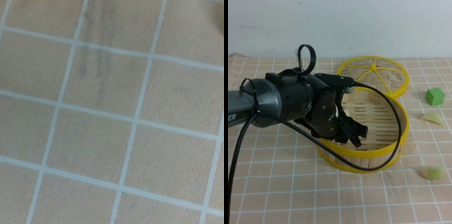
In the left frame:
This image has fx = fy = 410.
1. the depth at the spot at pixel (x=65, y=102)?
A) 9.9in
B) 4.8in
A) 9.9in
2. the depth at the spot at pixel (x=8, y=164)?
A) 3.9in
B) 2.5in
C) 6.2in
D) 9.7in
D) 9.7in
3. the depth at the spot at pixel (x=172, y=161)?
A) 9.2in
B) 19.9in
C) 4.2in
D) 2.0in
A) 9.2in
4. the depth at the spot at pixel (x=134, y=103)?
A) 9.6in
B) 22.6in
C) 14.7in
A) 9.6in
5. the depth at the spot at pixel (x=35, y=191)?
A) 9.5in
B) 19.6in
A) 9.5in
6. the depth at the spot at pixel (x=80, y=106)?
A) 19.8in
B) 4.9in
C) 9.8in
C) 9.8in
